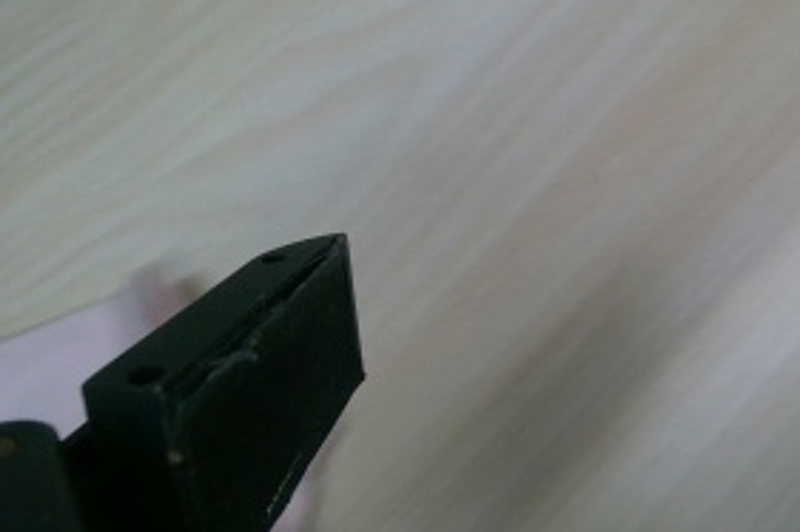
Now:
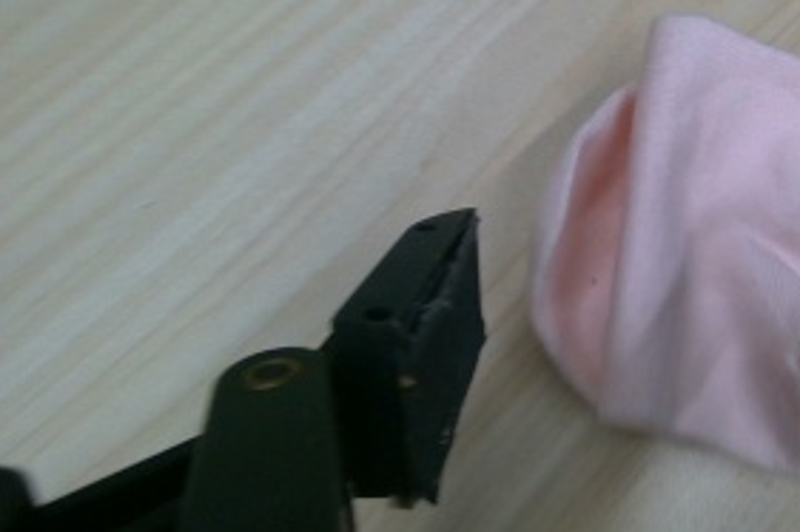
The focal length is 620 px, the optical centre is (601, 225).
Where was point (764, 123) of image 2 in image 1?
out of view
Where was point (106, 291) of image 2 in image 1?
out of view
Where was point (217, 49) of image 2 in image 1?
out of view
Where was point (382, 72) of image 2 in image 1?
out of view
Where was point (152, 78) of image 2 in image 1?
out of view
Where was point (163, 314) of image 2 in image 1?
out of view
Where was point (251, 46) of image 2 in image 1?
out of view
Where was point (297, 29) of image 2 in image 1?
out of view
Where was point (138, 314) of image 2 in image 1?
out of view
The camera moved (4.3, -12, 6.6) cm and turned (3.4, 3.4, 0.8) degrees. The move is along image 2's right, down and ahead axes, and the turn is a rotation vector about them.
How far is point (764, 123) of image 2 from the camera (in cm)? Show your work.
In image 1: out of view, so can't triangulate
Estimated depth ≈ 13.3 cm
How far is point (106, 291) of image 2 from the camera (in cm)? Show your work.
In image 1: out of view, so can't triangulate
Estimated depth ≈ 12.2 cm
